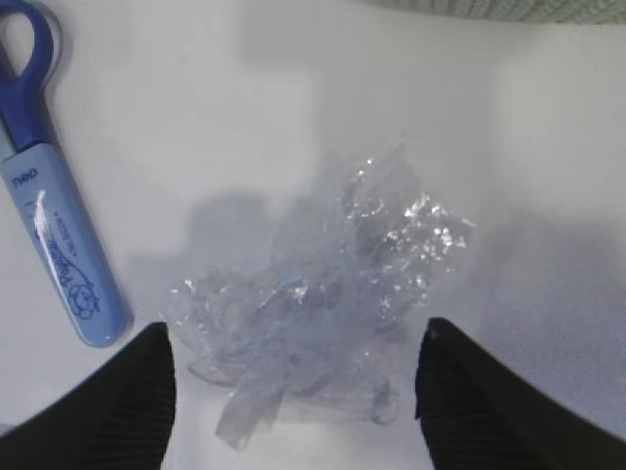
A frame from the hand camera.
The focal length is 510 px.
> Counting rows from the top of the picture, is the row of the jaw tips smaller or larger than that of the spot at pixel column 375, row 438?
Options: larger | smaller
smaller
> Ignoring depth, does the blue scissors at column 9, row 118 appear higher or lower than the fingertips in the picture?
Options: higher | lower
higher
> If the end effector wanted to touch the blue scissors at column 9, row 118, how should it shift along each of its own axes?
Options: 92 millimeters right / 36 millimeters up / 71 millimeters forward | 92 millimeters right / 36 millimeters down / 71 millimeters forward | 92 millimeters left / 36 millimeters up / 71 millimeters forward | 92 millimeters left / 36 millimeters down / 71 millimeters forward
92 millimeters left / 36 millimeters up / 71 millimeters forward
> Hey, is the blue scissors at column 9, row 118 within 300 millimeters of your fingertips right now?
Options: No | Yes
Yes
